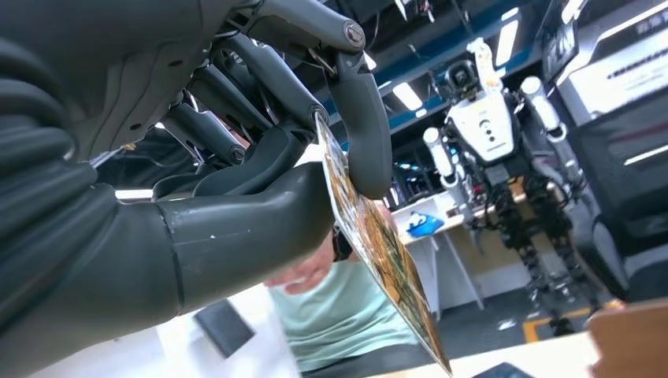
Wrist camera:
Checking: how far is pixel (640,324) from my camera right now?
Approximately 17.1 centimetres.
